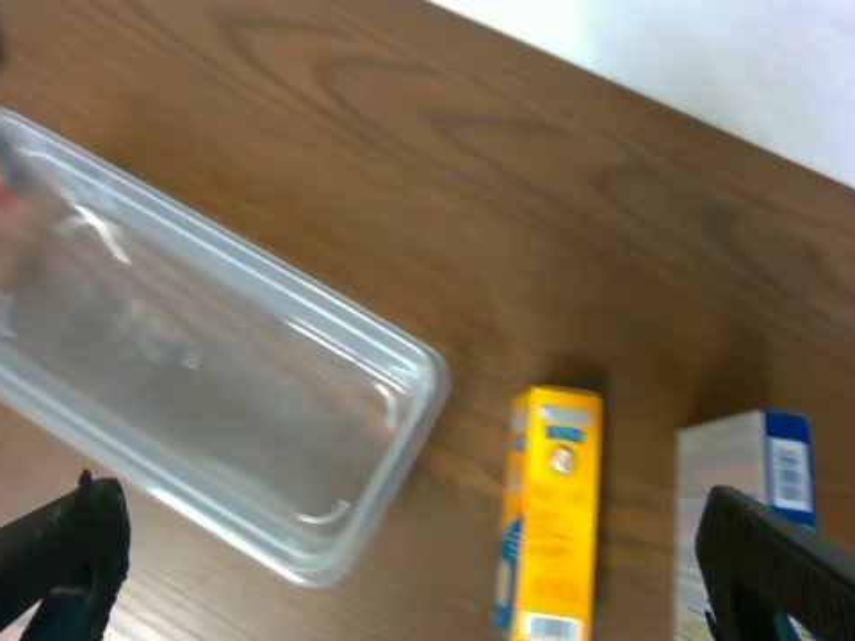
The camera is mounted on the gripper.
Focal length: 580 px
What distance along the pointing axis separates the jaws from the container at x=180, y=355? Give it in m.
0.276 m.
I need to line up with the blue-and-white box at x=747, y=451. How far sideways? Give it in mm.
178 mm to the right.
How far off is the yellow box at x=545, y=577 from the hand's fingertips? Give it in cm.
25.3 cm.
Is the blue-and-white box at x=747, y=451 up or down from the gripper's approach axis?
Down.
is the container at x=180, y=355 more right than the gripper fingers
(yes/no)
No.
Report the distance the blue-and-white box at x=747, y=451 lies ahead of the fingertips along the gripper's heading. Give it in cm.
17.9 cm.
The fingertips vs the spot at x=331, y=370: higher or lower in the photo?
Lower.
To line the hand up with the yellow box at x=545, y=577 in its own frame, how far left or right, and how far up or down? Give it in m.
0.072 m to the right and 0.187 m down.
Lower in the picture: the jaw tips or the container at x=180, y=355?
The jaw tips.
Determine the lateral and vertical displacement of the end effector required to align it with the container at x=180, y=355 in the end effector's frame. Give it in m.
0.160 m to the left and 0.116 m down.
